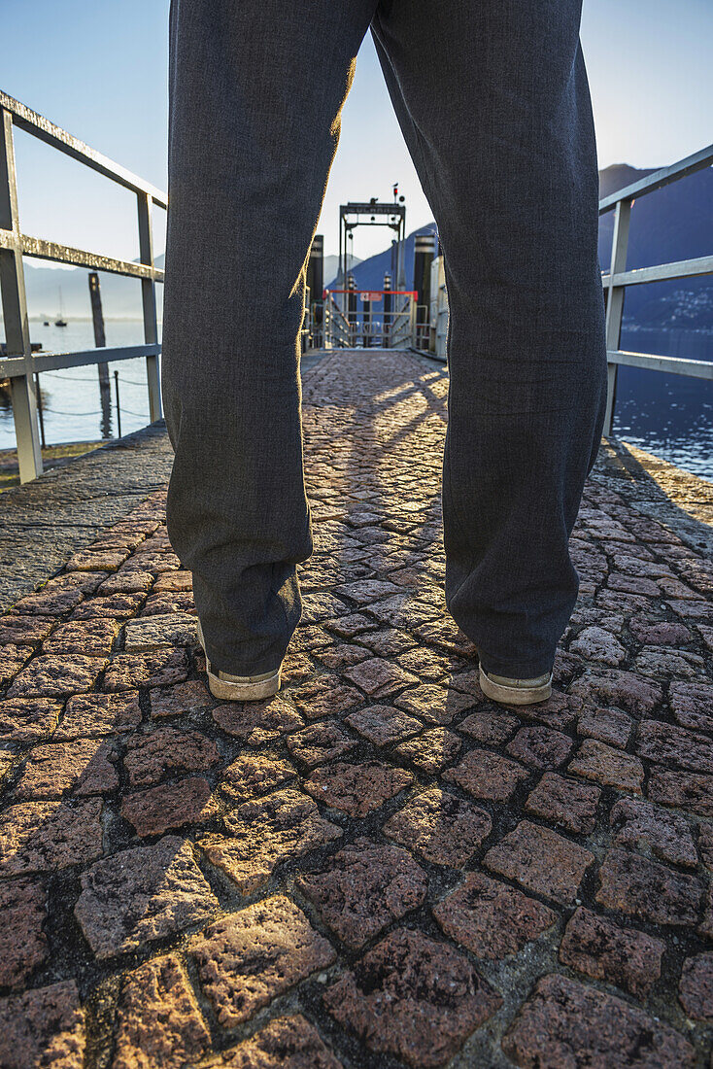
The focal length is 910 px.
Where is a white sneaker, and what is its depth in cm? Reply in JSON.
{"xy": [240, 682], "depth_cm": 88.8}
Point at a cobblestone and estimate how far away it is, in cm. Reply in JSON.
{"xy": [256, 957], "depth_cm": 67.0}
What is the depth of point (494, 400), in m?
0.825
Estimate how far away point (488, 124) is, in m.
0.773
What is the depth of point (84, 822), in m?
0.761
